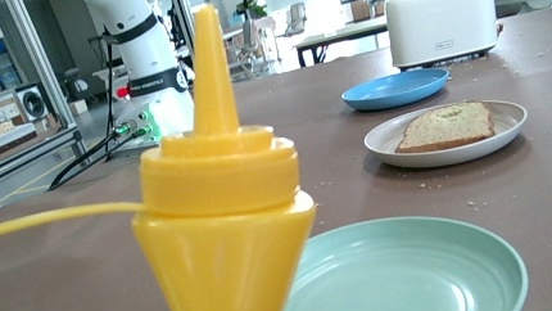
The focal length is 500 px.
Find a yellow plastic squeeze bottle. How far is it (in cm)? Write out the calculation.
Pixel: (221, 225)
Endpoints: (162, 287), (304, 245)
Size in the image = √((304 − 162)² + (287 − 245)²) = 148 px
Real size ≈ 3.5 cm
Distance from the camera = focal length × real size ÷ size in the image = 500 × 3.5 ÷ 148 = 11.8 cm
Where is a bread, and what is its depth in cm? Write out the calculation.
Pixel: (461, 124)
Endpoints: (403, 137), (490, 117)
Size in the image = √((490 − 403)² + (137 − 117)²) = 89 px
Real size ≈ 10.7 cm
Distance from the camera = focal length × real size ÷ size in the image = 500 × 10.7 ÷ 89 = 60.1 cm
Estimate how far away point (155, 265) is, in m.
0.117
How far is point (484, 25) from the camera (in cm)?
106.6
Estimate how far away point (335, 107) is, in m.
1.003
